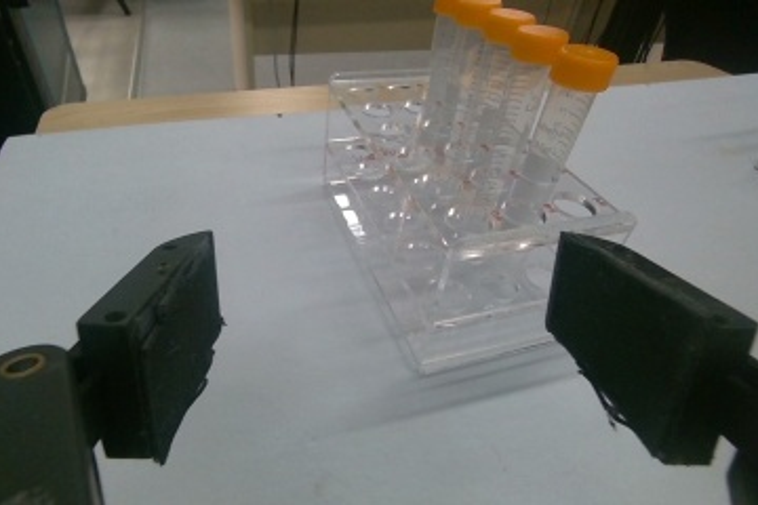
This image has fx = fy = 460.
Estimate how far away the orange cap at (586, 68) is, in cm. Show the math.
True span ≈ 2.0 cm
Endpoints: (555, 58), (611, 77)
Apparent span = √((611 − 555)² + (77 − 58)²) = 59 px
Distance from the camera = focal length × true span / apparent span = 460 × 2.0 / 59 = 15.6 cm
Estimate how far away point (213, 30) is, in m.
2.679
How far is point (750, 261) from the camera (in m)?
0.271
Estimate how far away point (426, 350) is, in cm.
20.2
